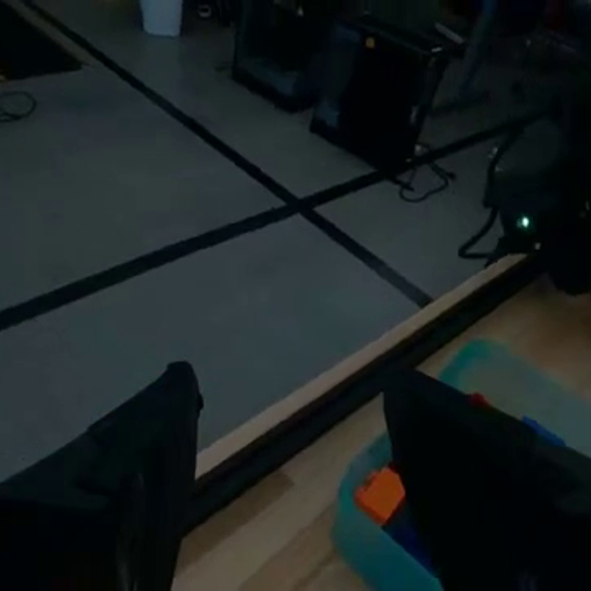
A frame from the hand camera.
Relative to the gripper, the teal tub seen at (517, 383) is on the right.
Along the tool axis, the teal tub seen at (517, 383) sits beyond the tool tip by 0.25 metres.
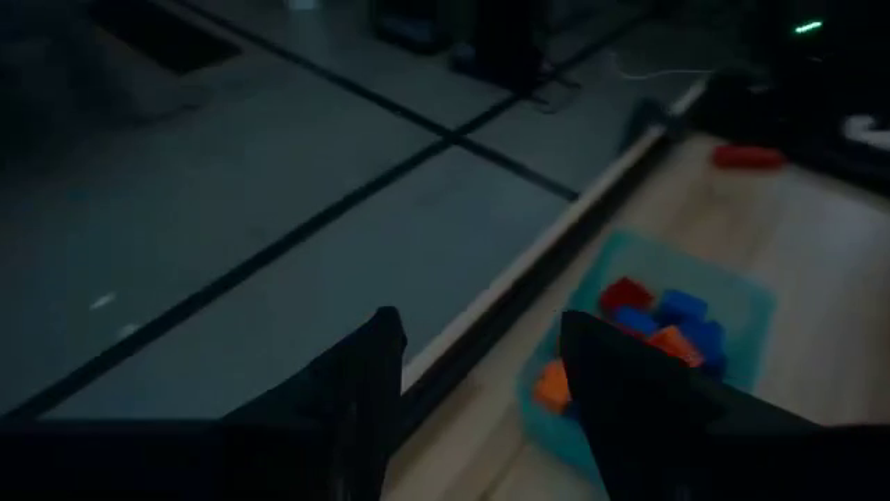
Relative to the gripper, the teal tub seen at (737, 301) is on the right.
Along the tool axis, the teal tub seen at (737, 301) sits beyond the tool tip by 0.22 metres.
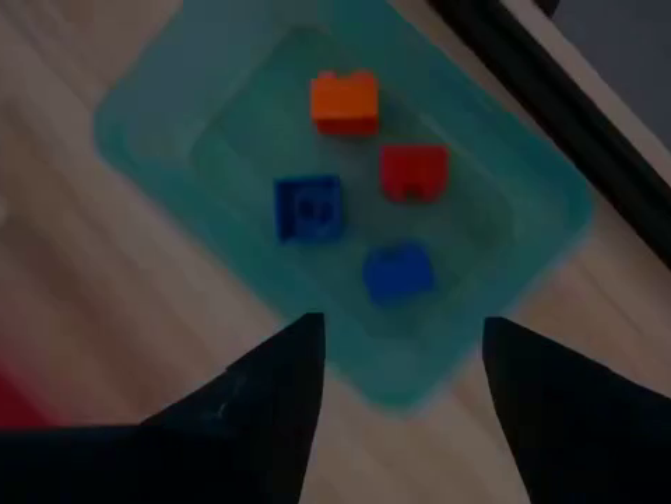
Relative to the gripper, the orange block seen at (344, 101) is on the left.
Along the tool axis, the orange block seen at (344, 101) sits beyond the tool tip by 0.13 metres.
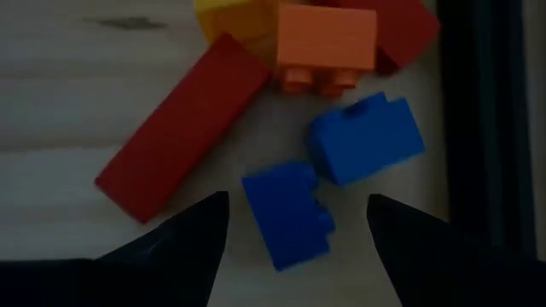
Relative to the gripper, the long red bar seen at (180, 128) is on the left.
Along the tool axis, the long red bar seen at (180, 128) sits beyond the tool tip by 0.01 metres.
